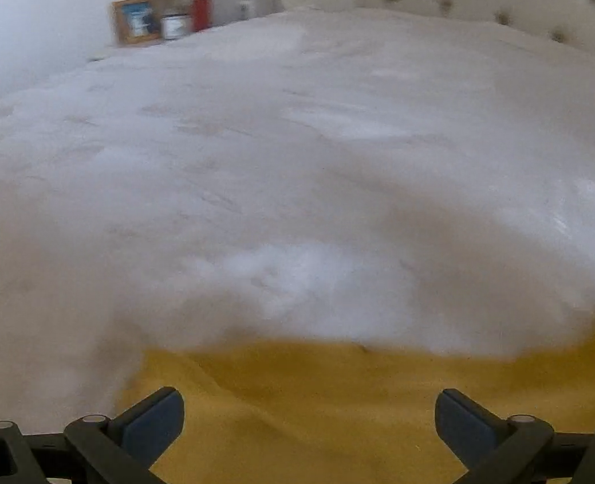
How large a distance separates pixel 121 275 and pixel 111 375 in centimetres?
7.3

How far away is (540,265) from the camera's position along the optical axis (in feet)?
0.921

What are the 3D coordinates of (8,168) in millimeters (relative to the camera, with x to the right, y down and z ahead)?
(-279, -80, 337)

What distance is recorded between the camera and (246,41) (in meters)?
0.705

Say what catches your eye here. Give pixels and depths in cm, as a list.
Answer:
- white bedspread (315, 171): 35.7 cm
- red bottle (201, 8): 104.4 cm
- mustard-yellow garment (344, 418): 17.9 cm

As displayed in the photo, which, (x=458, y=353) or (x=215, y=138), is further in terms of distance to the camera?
(x=215, y=138)

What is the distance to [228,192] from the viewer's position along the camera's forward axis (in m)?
0.320

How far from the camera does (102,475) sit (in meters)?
0.066

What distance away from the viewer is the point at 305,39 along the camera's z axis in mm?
767

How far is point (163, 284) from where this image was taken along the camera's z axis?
0.237 meters

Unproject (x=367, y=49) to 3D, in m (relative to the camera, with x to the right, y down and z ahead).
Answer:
(0.127, -0.366, 0.732)

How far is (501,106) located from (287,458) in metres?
0.604

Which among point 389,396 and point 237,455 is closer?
point 237,455

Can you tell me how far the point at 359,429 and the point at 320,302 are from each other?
0.261ft

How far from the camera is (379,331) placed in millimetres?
221

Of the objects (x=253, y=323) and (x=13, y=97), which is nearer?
(x=253, y=323)

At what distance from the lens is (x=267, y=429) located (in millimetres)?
172

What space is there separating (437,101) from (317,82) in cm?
16.9
